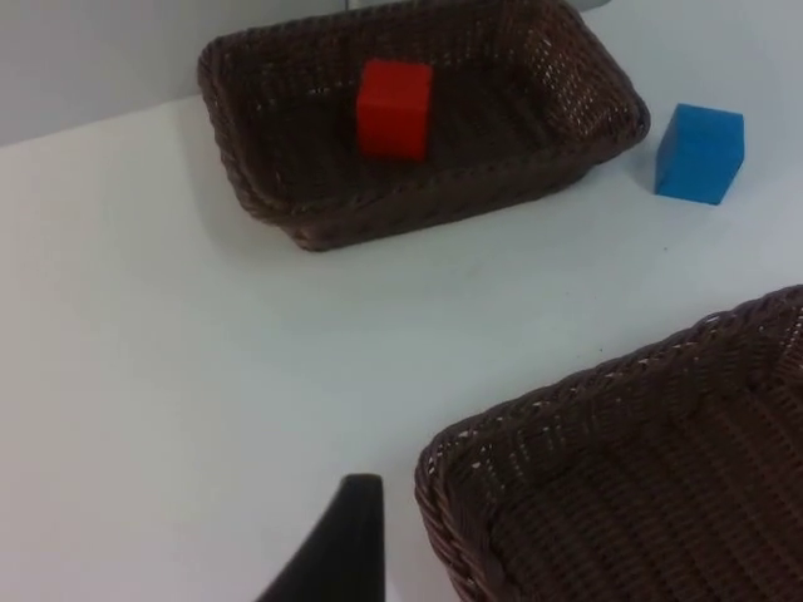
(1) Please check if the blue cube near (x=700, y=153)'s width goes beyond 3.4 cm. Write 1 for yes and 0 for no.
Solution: 1
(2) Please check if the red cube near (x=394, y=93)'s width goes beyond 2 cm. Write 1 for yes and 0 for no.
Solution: 1
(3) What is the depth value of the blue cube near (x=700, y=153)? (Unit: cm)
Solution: 55.2 cm.
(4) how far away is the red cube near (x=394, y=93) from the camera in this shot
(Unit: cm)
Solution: 54.4 cm.
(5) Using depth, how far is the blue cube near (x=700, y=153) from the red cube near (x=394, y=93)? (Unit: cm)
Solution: 22.2 cm.
